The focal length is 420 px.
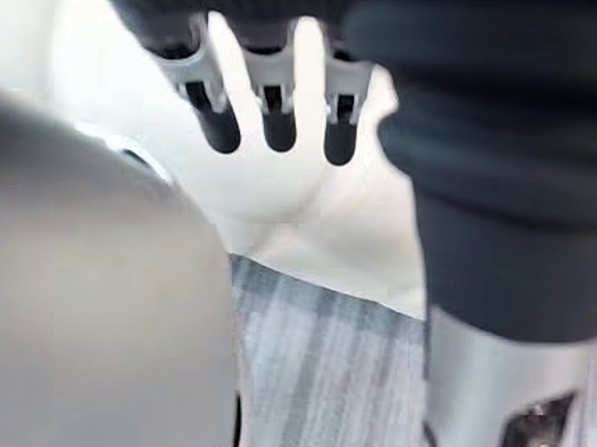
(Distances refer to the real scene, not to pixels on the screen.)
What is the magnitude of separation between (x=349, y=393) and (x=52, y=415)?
594 millimetres

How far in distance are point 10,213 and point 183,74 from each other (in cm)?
7.3

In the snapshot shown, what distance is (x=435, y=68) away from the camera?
5.0cm

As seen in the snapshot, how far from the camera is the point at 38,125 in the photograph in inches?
3.65

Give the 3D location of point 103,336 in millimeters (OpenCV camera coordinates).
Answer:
(-42, 25, 93)

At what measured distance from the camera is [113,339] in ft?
0.311

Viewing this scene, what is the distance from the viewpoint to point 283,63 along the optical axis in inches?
5.82

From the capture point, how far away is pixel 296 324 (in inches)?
24.48

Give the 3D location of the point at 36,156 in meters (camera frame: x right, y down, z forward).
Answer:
(-0.052, -0.013, 0.089)

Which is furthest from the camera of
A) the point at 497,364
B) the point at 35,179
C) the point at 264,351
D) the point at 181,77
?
the point at 264,351

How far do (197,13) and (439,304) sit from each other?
0.072 meters

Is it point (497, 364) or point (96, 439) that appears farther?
point (96, 439)

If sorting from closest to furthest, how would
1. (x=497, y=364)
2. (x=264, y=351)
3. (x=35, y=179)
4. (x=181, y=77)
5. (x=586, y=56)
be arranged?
(x=586, y=56)
(x=497, y=364)
(x=35, y=179)
(x=181, y=77)
(x=264, y=351)

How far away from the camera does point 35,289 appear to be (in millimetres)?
82

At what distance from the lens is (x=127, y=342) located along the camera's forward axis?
98 millimetres

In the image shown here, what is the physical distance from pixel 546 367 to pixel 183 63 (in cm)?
12.3

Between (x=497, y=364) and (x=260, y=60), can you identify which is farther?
(x=260, y=60)

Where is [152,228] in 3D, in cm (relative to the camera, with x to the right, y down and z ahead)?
(-3.7, 0.2, 11.1)

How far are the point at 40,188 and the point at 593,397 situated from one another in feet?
3.041

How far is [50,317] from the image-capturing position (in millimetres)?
83

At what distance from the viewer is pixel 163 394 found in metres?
0.107

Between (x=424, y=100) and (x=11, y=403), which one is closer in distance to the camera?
(x=424, y=100)
